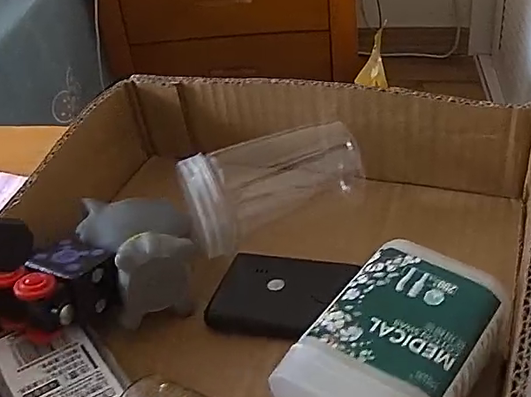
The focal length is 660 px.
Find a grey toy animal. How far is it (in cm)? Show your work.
Position in the image: (151, 260)
Endpoints: (118, 280), (189, 280)
Span in pixels = 189 - 118 = 71 px
Real span ≈ 3.3 cm
Distance = focal length × real span / span in pixels = 660 × 3.3 / 71 = 30.7 cm
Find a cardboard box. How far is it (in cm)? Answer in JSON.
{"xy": [456, 173], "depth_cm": 36.7}
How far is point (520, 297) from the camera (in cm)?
23.9
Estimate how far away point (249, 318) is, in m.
0.296
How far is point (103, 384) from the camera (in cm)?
27.0
